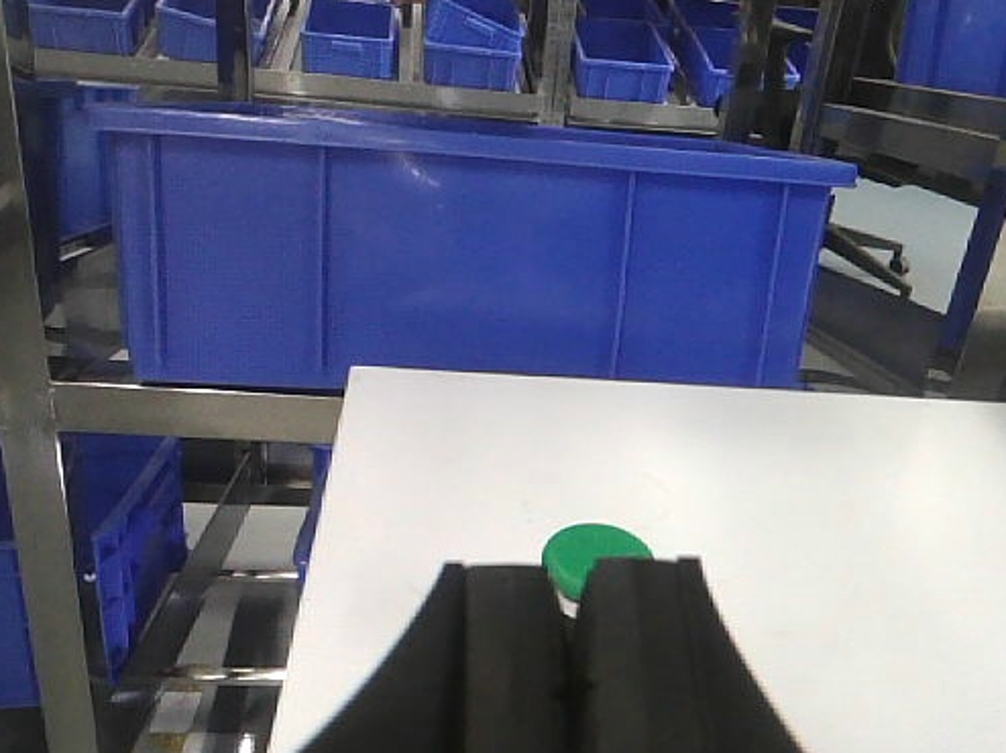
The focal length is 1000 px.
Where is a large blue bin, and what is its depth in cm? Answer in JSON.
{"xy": [473, 259], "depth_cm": 63.1}
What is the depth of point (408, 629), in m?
0.101
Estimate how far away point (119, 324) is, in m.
0.660
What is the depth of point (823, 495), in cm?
51.2
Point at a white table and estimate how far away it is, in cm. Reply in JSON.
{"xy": [919, 583], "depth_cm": 45.2}
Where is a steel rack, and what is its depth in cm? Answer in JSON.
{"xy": [13, 399], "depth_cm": 64.0}
